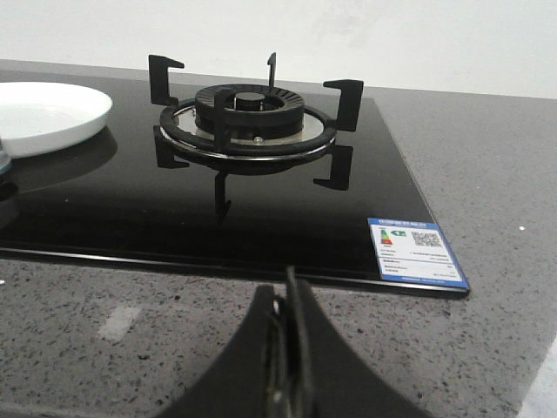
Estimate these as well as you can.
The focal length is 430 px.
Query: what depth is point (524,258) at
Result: 27.0 cm, roughly.
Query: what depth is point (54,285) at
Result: 22.1 cm, roughly.
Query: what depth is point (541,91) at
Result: 68.0 cm, roughly.
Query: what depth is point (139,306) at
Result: 21.1 cm, roughly.
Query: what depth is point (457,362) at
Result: 19.2 cm, roughly.
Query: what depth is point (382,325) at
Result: 21.0 cm, roughly.
